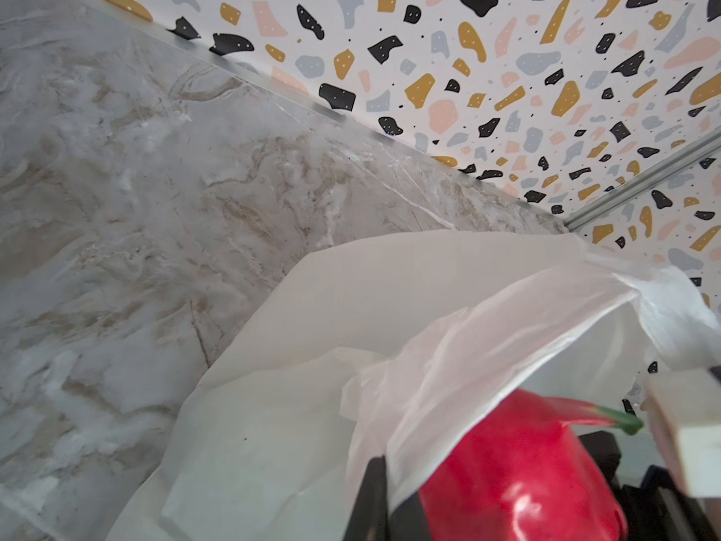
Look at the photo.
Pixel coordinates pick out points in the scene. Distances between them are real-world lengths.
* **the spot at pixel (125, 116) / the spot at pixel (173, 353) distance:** 9.1 in.
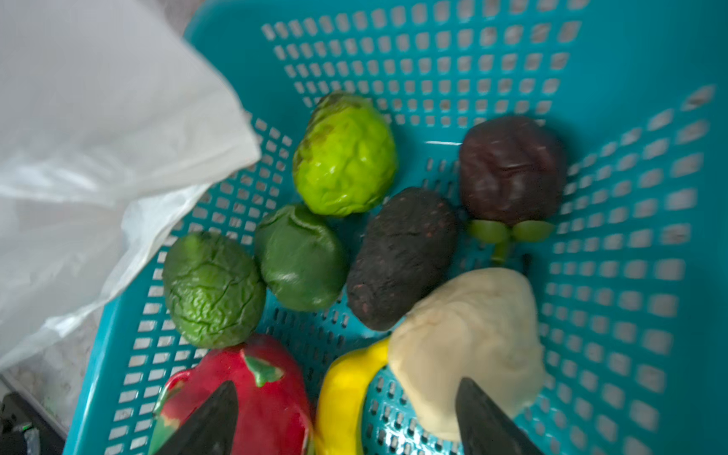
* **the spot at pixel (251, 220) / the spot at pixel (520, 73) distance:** 7.8 in.
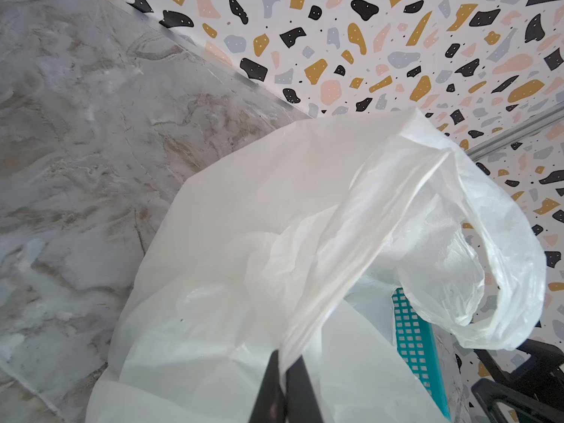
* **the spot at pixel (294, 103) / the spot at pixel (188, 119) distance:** 11.4 in.
